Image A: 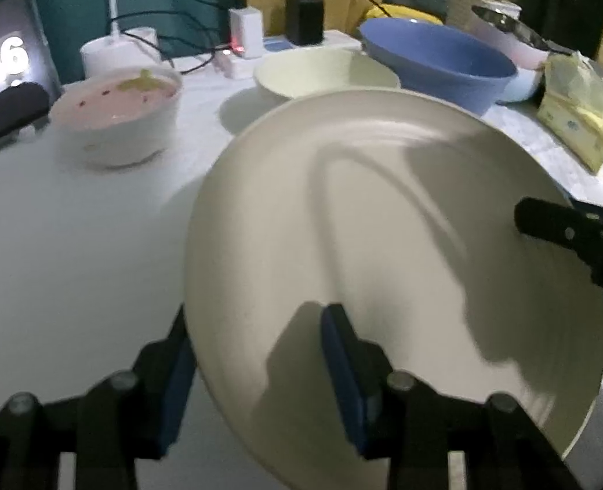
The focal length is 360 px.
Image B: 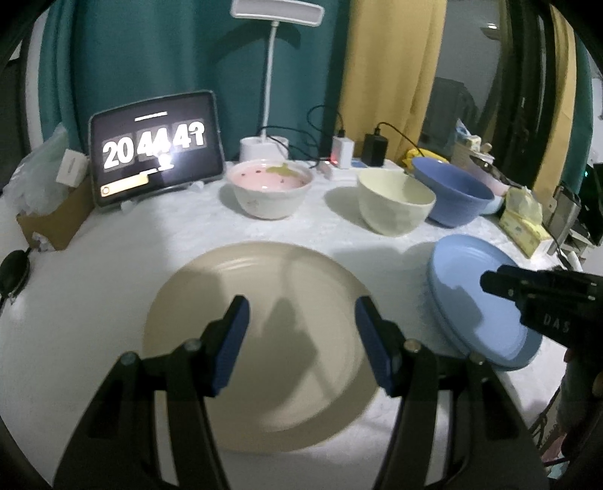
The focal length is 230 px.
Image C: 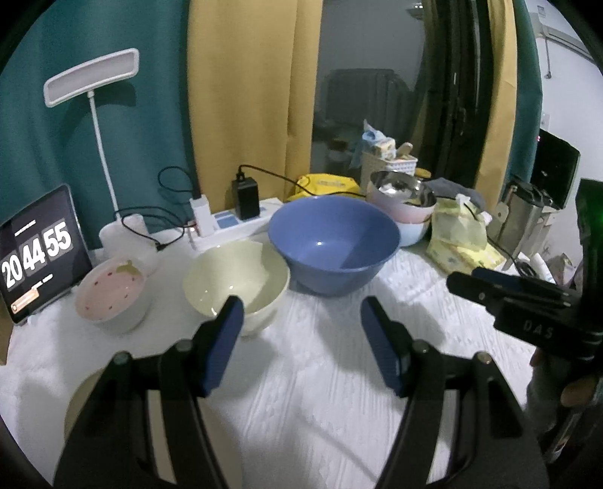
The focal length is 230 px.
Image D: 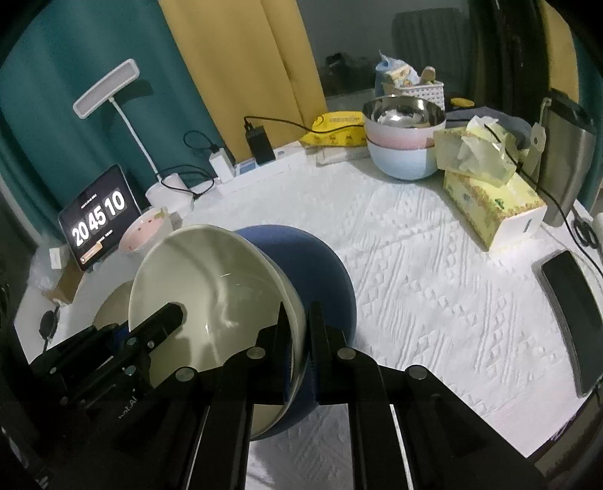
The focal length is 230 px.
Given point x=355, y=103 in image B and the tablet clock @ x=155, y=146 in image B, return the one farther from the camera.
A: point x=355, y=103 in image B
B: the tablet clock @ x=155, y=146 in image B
A

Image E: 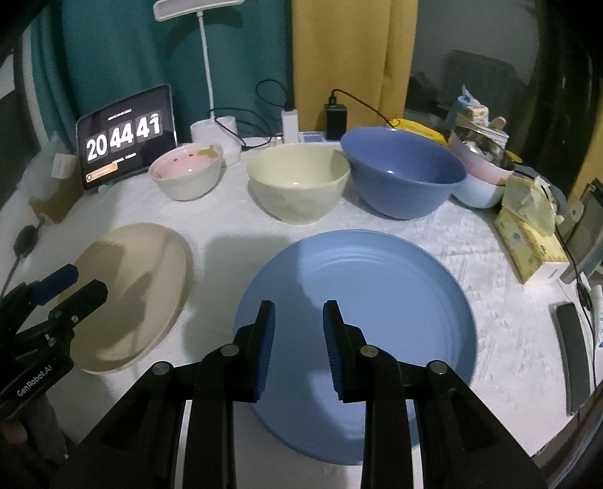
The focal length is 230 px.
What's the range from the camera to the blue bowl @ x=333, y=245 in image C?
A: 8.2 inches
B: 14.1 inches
B

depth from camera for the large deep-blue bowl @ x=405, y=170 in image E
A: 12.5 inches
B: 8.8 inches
A

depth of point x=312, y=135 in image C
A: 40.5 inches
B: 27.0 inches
B

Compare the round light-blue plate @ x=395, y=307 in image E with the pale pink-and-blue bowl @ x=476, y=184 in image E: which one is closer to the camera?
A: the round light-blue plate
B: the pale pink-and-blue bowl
A

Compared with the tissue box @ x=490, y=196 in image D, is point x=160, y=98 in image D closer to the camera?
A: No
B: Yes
A

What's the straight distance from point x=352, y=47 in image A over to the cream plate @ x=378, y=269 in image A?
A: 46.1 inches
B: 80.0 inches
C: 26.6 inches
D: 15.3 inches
D

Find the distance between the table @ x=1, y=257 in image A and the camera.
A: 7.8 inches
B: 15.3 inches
A

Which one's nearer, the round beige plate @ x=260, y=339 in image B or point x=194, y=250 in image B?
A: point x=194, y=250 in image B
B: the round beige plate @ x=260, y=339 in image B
B

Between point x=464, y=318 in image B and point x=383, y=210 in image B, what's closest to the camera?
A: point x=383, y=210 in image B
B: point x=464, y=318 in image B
B

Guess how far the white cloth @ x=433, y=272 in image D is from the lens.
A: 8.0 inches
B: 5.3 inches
A

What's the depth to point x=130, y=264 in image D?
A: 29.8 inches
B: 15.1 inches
B

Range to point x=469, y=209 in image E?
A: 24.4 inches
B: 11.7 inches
B

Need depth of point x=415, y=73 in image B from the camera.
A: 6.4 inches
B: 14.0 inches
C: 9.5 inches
B

